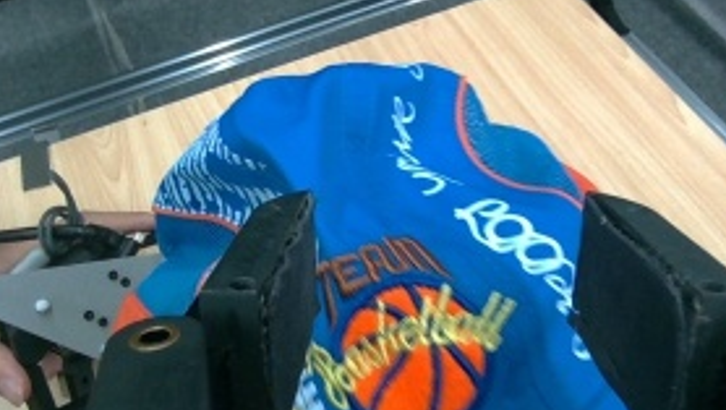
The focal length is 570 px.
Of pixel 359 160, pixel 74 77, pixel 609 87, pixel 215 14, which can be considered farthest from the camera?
pixel 215 14

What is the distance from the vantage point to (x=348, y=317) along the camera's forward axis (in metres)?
0.119

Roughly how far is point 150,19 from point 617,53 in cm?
125.5

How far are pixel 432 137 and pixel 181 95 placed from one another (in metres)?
1.290

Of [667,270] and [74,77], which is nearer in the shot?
[667,270]

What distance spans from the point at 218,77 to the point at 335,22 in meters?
0.326

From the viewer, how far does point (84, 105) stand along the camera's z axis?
51.78 inches

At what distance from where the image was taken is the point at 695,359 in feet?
0.219

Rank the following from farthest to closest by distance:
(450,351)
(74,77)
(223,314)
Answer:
(74,77) > (450,351) > (223,314)

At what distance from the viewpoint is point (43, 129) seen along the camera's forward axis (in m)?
1.304

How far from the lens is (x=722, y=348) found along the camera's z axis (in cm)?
6.6

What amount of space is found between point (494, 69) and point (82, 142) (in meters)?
0.363

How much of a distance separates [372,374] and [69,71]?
146.4cm

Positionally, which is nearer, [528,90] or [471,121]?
[471,121]

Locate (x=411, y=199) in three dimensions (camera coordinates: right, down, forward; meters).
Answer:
(0.013, -0.001, 0.145)

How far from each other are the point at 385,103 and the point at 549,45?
0.412 meters

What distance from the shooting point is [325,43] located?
1.412 m

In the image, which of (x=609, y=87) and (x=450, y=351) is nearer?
(x=450, y=351)

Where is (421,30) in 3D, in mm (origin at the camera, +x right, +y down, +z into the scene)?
(58, -169, 543)

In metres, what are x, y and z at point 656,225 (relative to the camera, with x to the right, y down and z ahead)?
(0.044, 0.003, 0.083)

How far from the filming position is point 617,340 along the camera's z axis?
0.084m

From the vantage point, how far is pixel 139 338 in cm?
7.0

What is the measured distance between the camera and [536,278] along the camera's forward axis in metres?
0.130
